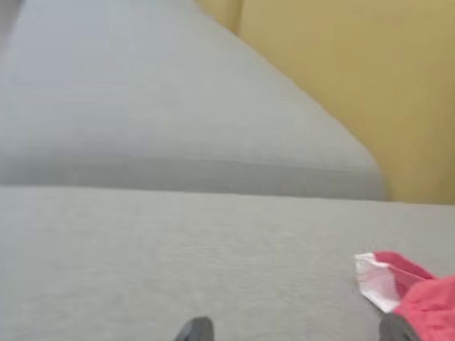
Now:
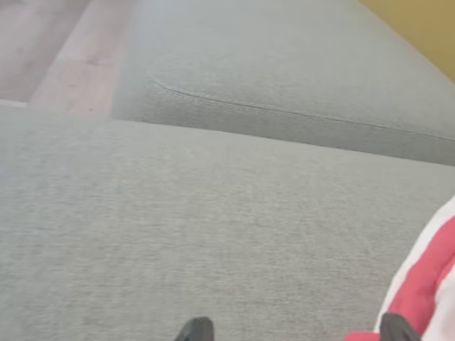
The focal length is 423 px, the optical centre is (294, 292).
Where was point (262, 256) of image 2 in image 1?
[77, 332]
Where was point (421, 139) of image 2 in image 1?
[298, 172]
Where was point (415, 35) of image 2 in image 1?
[296, 69]
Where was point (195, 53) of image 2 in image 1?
[51, 105]
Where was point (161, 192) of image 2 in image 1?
out of view
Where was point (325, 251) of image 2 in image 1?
[154, 315]
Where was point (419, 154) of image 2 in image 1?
[298, 187]
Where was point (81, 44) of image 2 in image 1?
out of view
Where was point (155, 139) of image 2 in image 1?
out of view
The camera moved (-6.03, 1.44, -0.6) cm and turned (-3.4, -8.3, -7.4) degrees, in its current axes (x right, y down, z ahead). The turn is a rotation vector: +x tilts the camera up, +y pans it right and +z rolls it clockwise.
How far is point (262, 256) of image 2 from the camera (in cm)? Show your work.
Same point in image 1: (77, 332)
Lens distortion: small
Corrected for the turn = (77, 332) rotated by (3.4, 8.3, 7.4) degrees = (148, 282)
Shift in x = 148 − 262 = -114 px
Pixels from centre = 148 − 294 = -146 px
Depth = (focal length × move right − pixels from centre × move ahead) ÷ shift = (423 × (-6.03) − (-146) × (-0.6)) ÷ (-114) = (-2550.69 − 87.6) ÷ (-114) = -2638.29 ÷ (-114) = 23.1 cm
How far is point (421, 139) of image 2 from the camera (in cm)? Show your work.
Same point in image 1: (298, 172)
Lens distortion: small
Corrected for the turn = (298, 172) rotated by (3.4, 8.3, 7.4) degrees = (378, 148)
Shift in x = 378 − 421 = -43 px
Pixels from centre = 378 − 294 = 84 px
Depth = (focal length × move right − pixels from centre × move ahead) ÷ shift = (423 × (-6.03) − 84 × (-0.6)) ÷ (-43) = (-2550.69 − (-50.4)) ÷ (-43) = -2500.29 ÷ (-43) = 58.1 cm
